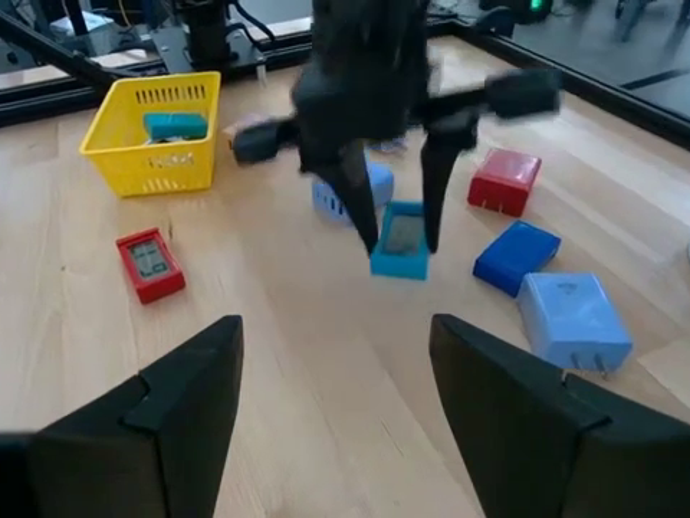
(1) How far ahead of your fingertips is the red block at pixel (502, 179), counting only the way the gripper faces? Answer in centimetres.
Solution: It's 28.0 centimetres.
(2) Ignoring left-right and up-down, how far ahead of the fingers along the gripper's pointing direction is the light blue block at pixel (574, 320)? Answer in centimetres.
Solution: Looks like 14.6 centimetres.
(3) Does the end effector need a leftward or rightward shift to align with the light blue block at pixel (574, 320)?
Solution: Easy: right.
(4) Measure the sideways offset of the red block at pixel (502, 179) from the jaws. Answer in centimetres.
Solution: 15.4 centimetres to the right, roughly.
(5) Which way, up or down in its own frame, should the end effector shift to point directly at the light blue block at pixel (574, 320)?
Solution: Go down.
